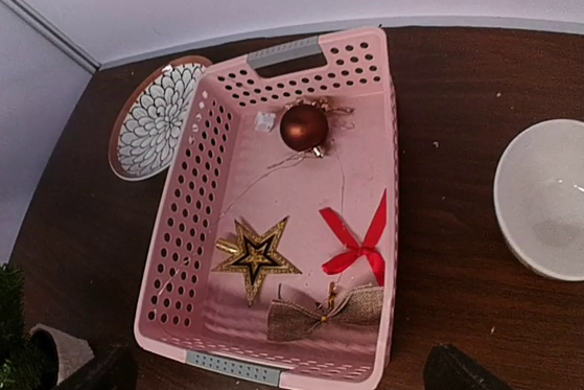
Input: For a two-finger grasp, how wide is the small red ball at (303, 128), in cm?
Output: 4.9 cm.
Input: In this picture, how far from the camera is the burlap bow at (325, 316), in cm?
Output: 28.6 cm.
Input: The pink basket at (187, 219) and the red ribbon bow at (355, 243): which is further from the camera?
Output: The pink basket.
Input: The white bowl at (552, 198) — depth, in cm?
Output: 22.4 cm.
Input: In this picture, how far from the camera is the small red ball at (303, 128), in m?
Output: 0.336 m.
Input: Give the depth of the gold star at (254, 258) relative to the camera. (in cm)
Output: 34.3 cm.
